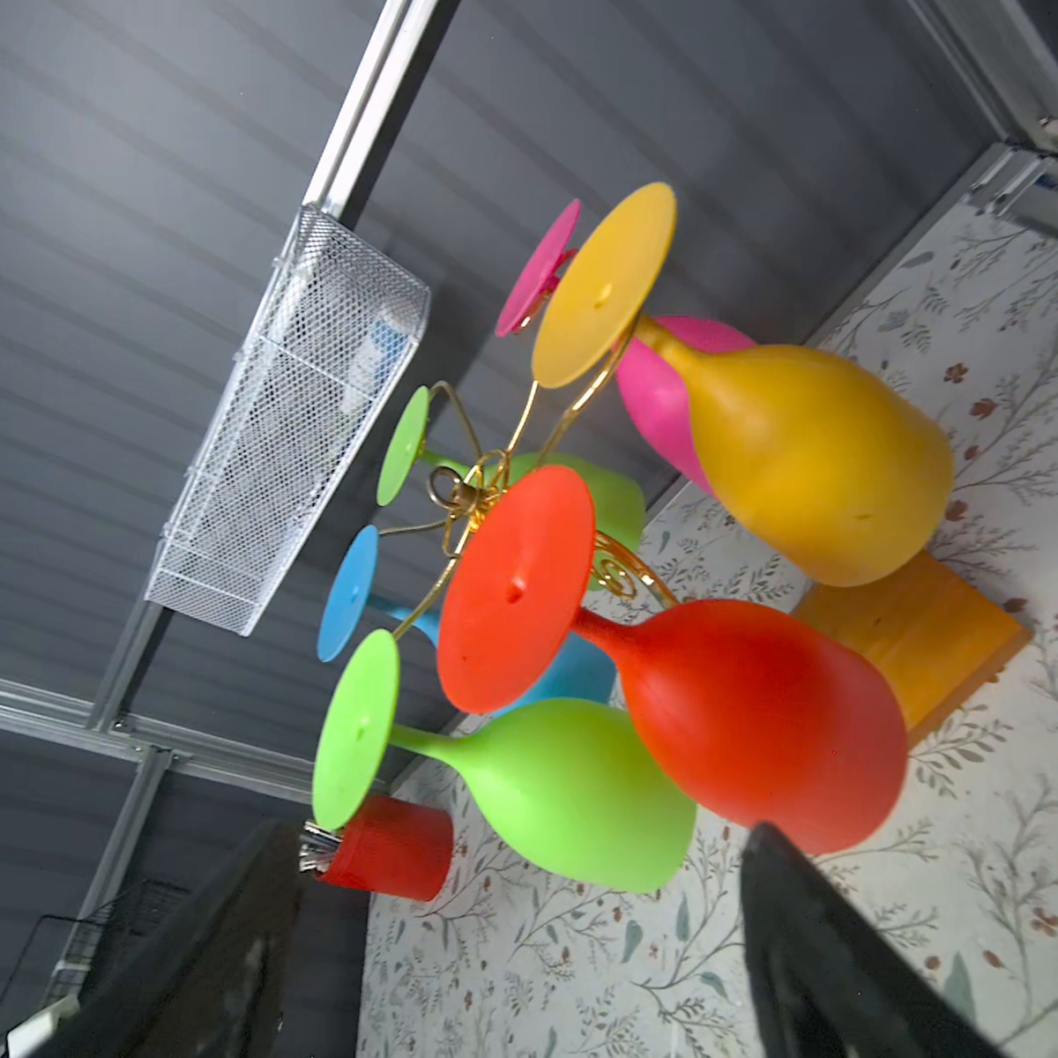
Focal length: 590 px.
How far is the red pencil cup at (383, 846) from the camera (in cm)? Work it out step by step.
True size ≈ 14.8 cm
Edges: (342, 836), (450, 863)
Size in the image = √((450 − 342)² + (863 − 836)²) = 111 px
Distance = focal length × true size / size in the image = 590 × 14.8 / 111 = 78.7 cm
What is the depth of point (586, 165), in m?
0.511
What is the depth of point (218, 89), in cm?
45.5
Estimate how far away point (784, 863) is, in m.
0.081
